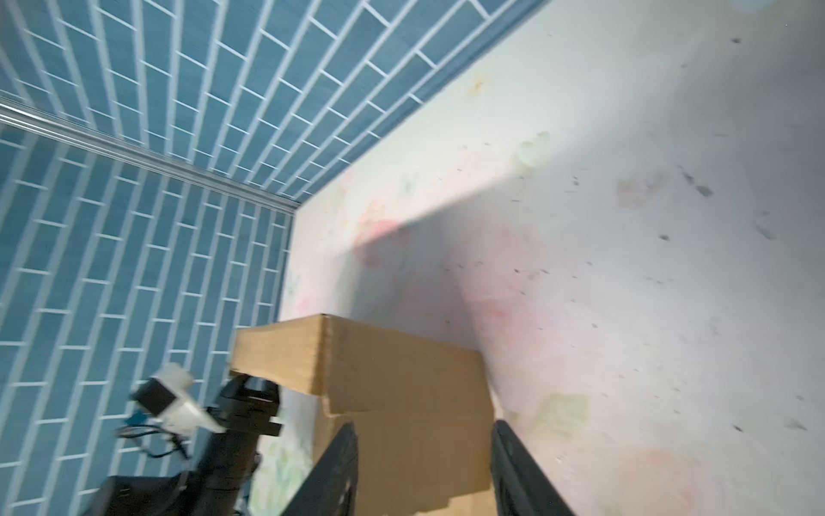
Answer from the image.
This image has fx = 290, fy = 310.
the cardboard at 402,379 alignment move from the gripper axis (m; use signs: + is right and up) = (-0.010, -0.070)
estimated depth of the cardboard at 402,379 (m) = 0.205
